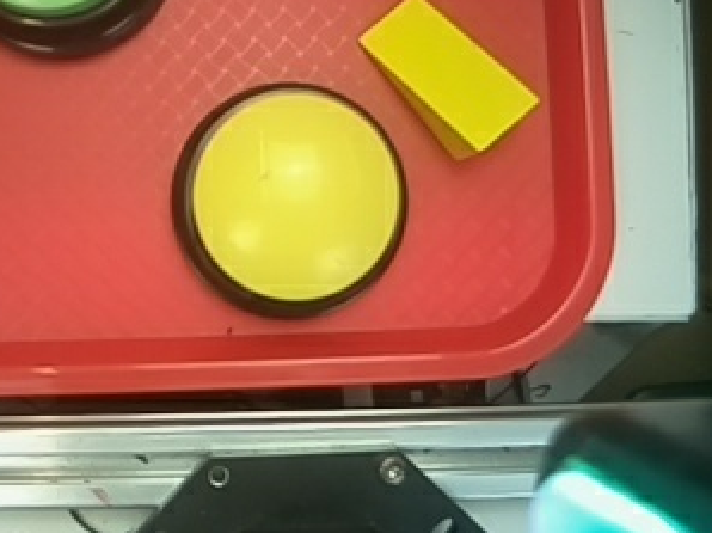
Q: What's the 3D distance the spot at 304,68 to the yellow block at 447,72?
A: 54 millimeters or so.
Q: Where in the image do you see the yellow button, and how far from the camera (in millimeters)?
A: 290,197, 264 millimeters
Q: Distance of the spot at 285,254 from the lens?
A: It's roughly 265 millimeters from the lens.
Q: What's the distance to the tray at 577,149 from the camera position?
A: I'd say 312 millimeters.
